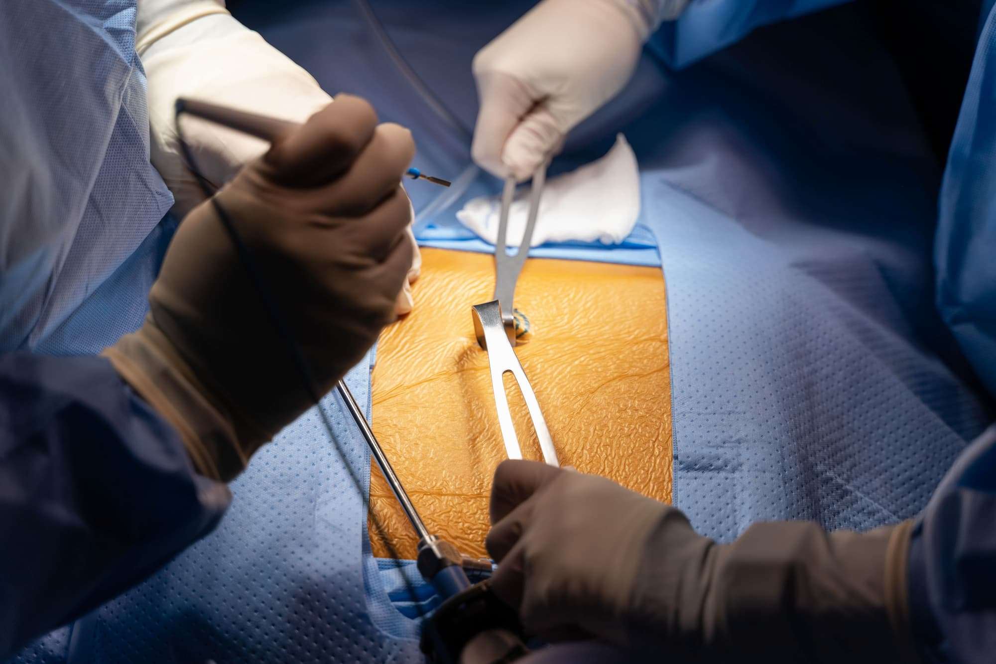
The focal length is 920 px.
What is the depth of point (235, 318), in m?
0.509
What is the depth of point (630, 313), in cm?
67.2
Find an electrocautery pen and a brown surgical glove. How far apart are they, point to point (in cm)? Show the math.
Electrocautery pen: pixel (260, 126), depth ≈ 50.2 cm
Brown surgical glove: pixel (305, 272), depth ≈ 51.4 cm
Gap across the image ≈ 8.2 cm
Depth gap = 51.4 − 50.2 = 1.2 cm
Distance = √(gap across the image² + depth gap²) = √(8.2² + 1.2²) = 8.3 cm
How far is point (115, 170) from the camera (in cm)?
59.9
